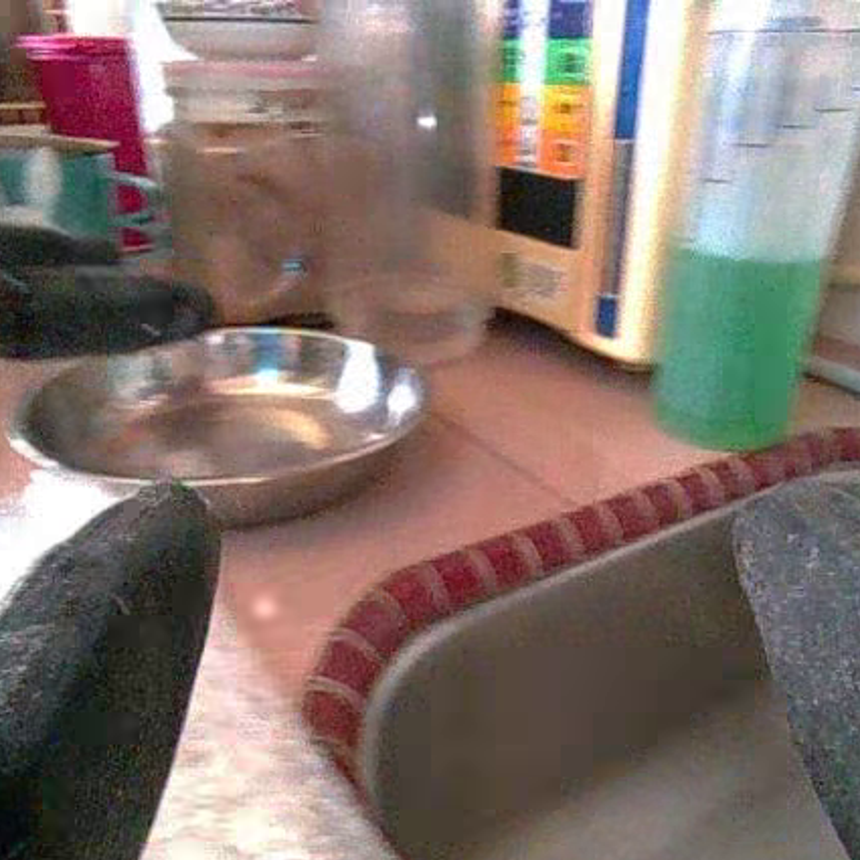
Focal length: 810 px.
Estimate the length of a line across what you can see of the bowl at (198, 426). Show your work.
Physical size: about 14.7 cm
Edges: (17, 426), (417, 426)
Apparent size = 417 - 17 = 400 px
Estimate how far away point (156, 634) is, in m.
0.08
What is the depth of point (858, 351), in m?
0.46
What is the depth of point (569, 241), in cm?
39.7
